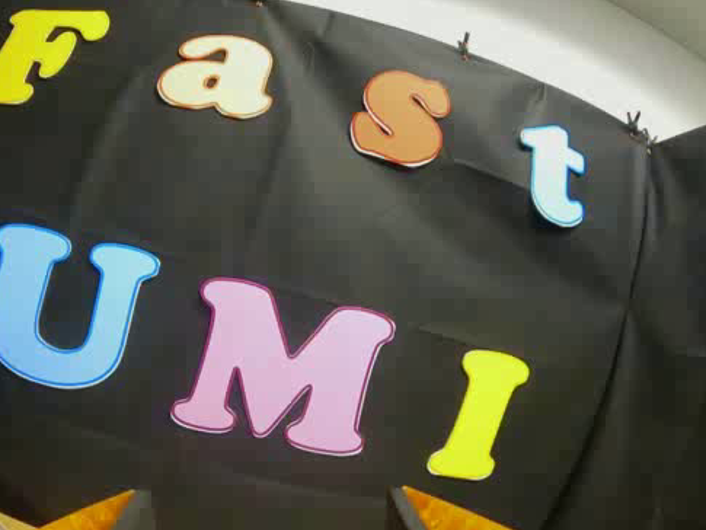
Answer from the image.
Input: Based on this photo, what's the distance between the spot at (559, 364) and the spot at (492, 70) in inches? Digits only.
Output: 32.5
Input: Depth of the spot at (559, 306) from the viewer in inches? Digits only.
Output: 39.0
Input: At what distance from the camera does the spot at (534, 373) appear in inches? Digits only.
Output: 37.2
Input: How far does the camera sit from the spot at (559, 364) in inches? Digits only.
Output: 38.1
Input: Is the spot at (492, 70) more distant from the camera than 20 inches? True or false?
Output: true
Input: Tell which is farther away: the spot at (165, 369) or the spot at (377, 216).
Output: spot at (377, 216)
